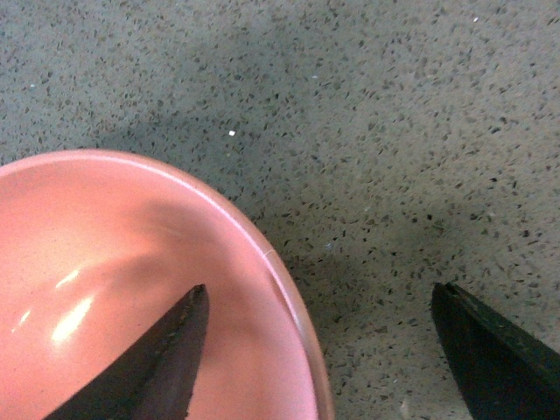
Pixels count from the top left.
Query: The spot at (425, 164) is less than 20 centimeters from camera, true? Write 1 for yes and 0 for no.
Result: 1
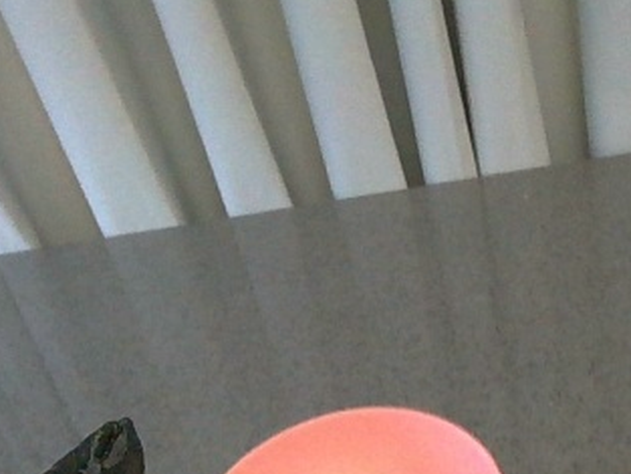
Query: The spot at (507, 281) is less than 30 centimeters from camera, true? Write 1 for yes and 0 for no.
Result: 0
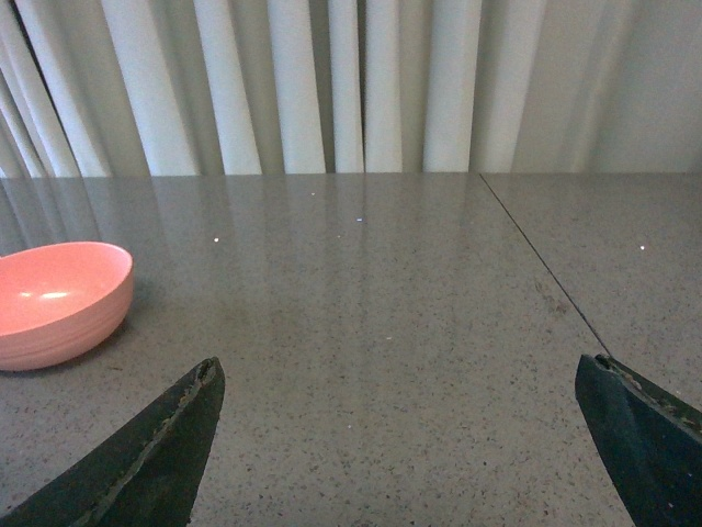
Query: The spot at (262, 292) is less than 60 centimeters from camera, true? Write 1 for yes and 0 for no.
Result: 1
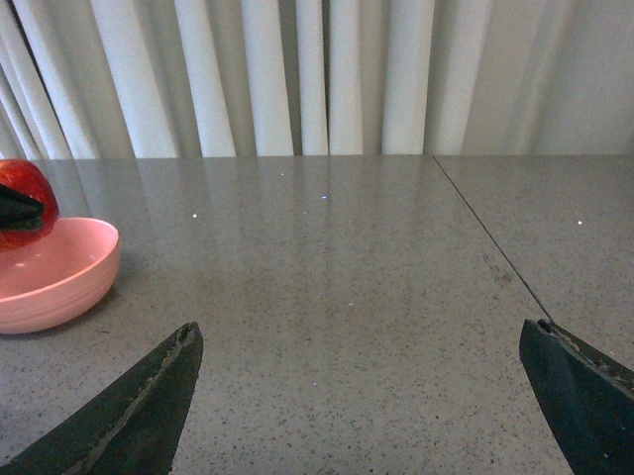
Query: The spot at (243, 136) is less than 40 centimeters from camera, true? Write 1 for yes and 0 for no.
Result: 0
